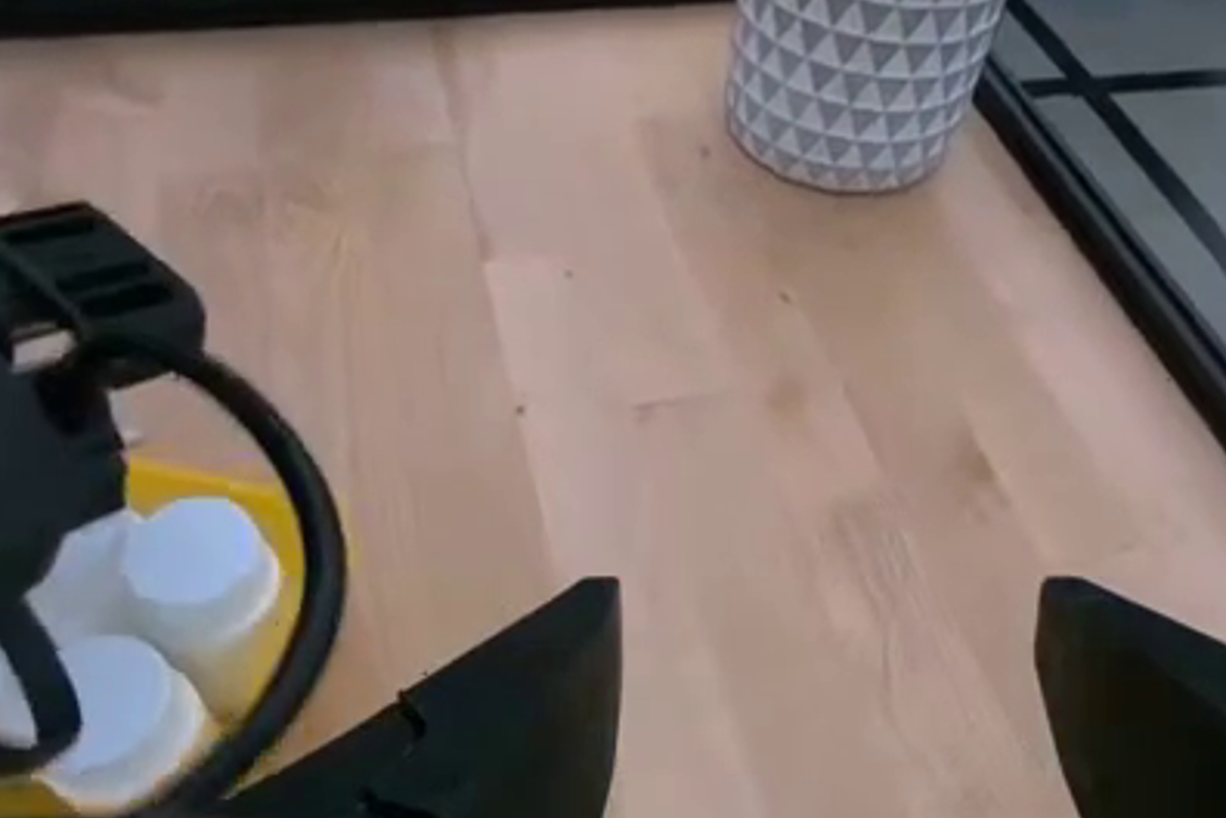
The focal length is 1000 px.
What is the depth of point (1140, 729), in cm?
8.3
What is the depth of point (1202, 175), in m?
2.077
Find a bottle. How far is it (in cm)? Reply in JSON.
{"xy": [199, 562], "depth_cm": 26.8}
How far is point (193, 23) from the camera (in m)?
0.540
